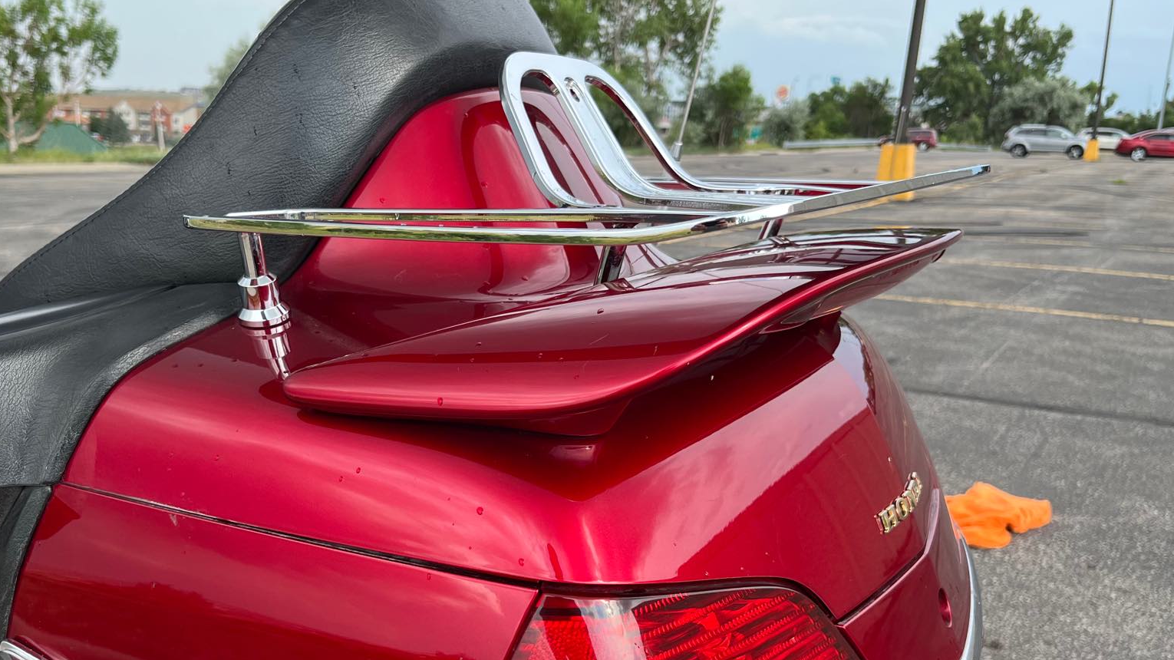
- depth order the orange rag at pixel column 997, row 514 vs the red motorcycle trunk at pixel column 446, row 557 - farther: orange rag
